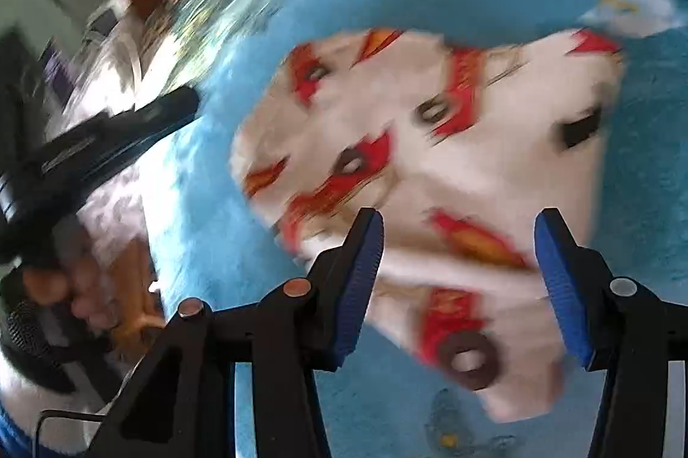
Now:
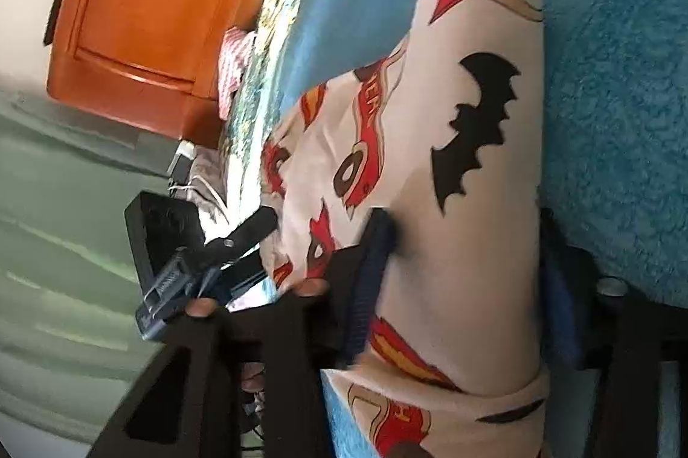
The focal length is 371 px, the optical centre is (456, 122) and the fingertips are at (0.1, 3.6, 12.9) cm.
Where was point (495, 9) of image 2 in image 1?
[606, 67]
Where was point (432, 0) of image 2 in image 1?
[571, 41]
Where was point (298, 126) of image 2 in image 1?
[350, 52]
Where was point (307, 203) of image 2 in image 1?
[364, 120]
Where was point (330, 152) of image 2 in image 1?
[406, 88]
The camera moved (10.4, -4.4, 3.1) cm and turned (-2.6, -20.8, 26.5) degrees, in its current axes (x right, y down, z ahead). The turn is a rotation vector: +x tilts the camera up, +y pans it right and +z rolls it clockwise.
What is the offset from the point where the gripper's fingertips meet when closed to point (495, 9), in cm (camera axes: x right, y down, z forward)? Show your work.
In image 1: (606, 67)
Lens distortion: small
With the camera's turn undone = (606, 67) rotated by (2.6, 20.8, -26.5) degrees = (736, -78)
Parallax in x = 736 - 495 = 241 px
Pixels from centre = 736 - 456 = 280 px
Depth = (focal length * move right - pixels from centre * move ahead) / parallax = (371 * 10.4 - 280 * 3.1) / 241 = (3858.4 - 868) / 241 = 2990.4 / 241 = 12.4 cm
Right of the camera ≈ 1.4 cm
Down from the camera ≈ -3.9 cm
Offset = (right, down, depth) - fingertips = (1.4, -3.9, 12.4) - (0.1, 3.6, 12.9) = (1.3, -7.5, -0.5) cm
Is that point where the fingertips would close? no
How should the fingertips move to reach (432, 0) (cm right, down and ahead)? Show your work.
In image 1: (571, 41)
Lens distortion: small
With the camera's turn undone = (571, 41) rotated by (2.6, 20.8, -26.5) degrees = (675, -79)
Parallax in x = 675 - 432 = 243 px
Pixels from centre = 675 - 456 = 219 px
Depth = (focal length * move right - pixels from centre * move ahead) / parallax = (371 * 10.4 - 219 * 3.1) / 243 = (3858.4 - 678.9) / 243 = 3179.5 / 243 = 13.1 cm
Right of the camera ≈ -0.9 cm
Down from the camera ≈ -4.5 cm
Offset = (right, down, depth) - fingertips = (-0.9, -4.5, 13.1) - (0.1, 3.6, 12.9) = (-1.0, -8.1, 0.2) cm
Is that point where the fingertips would close? no
